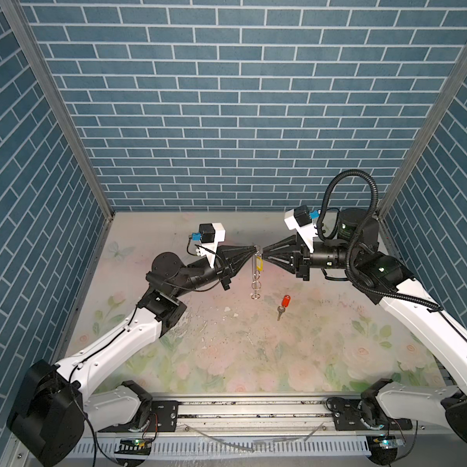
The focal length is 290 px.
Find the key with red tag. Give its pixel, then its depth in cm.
(286, 300), 96.6 cm
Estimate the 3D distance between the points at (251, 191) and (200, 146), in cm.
28.5
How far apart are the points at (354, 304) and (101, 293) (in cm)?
86.5
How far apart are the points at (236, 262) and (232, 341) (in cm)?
35.1
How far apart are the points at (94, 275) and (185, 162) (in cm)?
53.1
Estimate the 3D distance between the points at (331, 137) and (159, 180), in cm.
66.3
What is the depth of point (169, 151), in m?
1.040
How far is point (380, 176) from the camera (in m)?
1.132
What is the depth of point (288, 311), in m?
0.948
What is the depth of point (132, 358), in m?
0.851
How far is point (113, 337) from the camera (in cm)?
49.4
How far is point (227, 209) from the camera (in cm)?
126.7
